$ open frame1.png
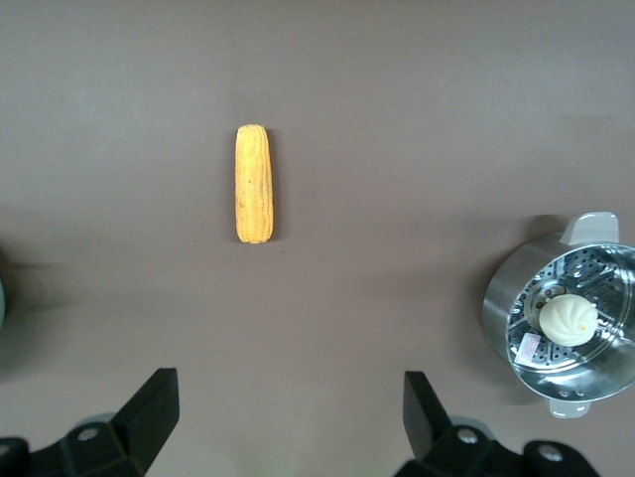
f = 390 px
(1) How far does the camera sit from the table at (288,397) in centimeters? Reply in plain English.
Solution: I'd say 62.5 cm.
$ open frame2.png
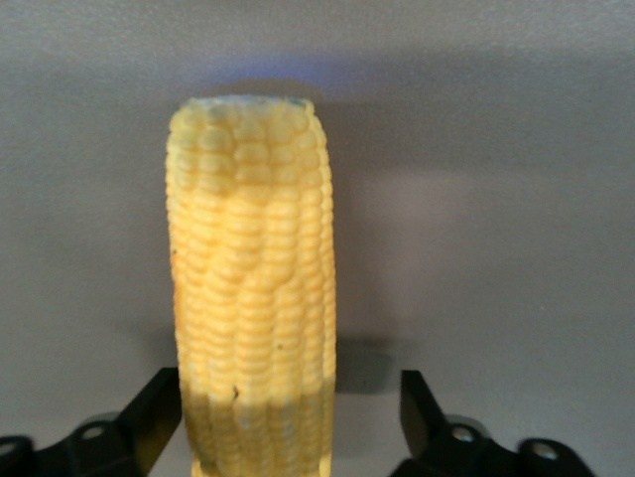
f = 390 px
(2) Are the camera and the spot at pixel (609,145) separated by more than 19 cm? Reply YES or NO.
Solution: NO
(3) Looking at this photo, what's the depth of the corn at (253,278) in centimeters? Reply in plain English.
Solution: Its depth is about 9.4 cm.
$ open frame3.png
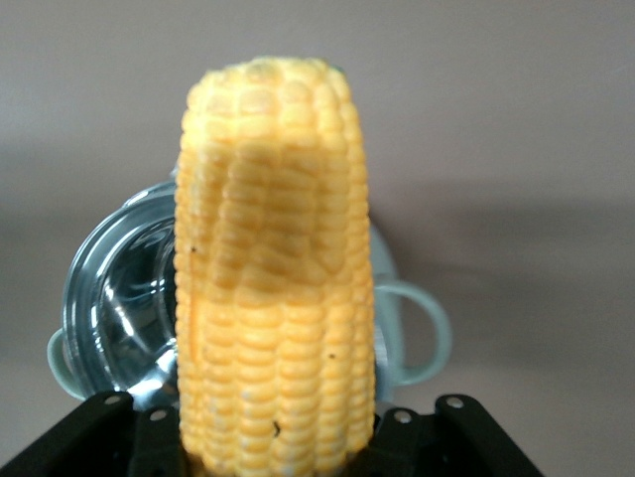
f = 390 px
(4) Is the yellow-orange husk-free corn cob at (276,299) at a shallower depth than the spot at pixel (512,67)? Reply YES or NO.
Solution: YES
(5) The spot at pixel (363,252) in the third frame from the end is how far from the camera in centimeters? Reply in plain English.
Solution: Around 57.2 cm.
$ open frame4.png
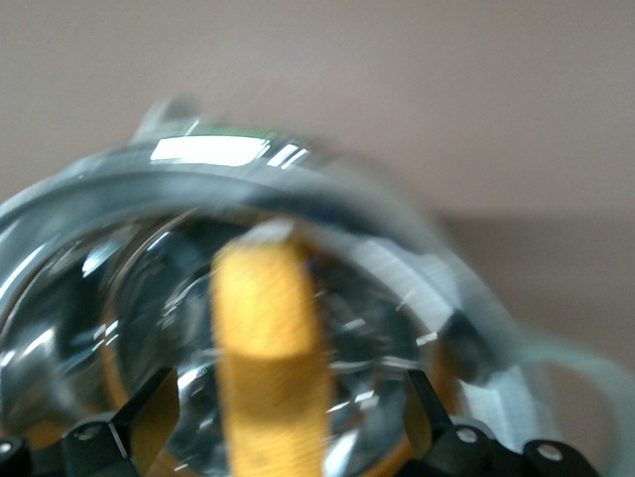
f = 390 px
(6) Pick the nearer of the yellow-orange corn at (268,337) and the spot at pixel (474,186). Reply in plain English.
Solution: The yellow-orange corn at (268,337) is in front.
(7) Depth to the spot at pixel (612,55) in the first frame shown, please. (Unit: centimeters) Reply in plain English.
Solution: Approximately 52.0 cm.
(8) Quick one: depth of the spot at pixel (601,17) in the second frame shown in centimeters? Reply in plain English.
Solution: Estimated at 10.5 cm.
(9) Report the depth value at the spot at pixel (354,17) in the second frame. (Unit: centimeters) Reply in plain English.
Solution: About 10.5 cm.
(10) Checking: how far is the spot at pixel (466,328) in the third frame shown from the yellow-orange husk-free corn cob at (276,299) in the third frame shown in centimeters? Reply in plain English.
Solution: That's roughly 32.1 cm.
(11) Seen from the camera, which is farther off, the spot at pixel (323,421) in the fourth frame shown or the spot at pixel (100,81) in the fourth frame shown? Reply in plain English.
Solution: My answer is the spot at pixel (100,81) in the fourth frame shown.
